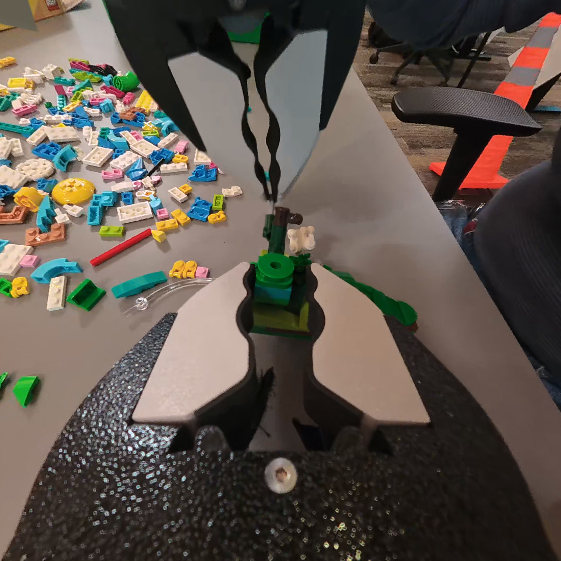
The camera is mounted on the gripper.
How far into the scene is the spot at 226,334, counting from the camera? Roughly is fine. Roughly 8 centimetres.
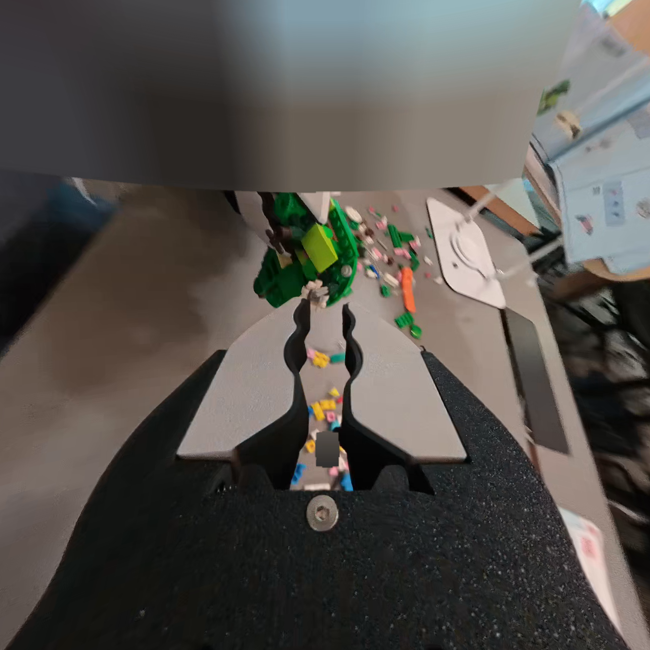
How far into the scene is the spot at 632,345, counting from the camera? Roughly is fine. Roughly 293 centimetres.
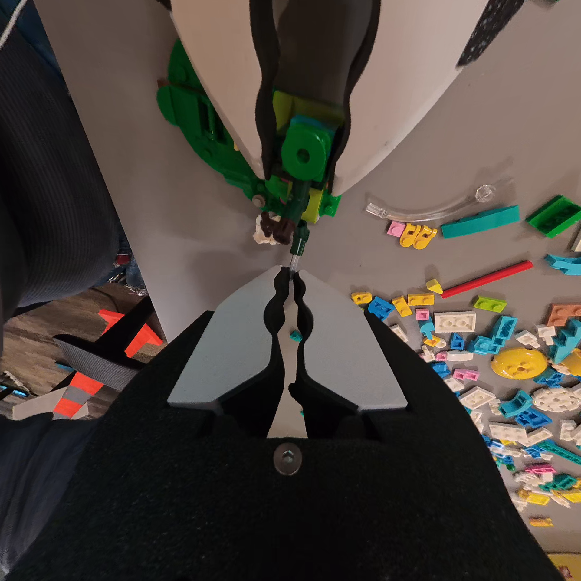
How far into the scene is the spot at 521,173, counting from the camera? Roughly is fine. Roughly 12 centimetres.
